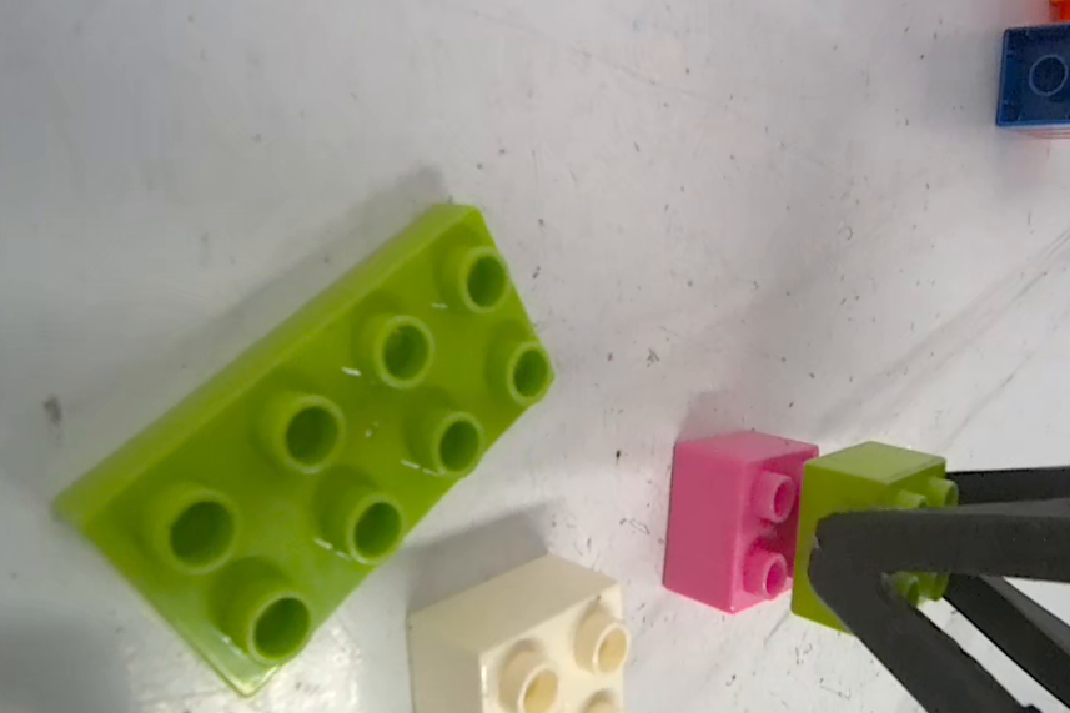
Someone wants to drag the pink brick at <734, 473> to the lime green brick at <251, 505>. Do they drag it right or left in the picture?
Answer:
Left
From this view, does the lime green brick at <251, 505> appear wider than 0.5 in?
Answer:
Yep
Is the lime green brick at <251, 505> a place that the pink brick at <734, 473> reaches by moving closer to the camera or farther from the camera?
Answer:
Closer
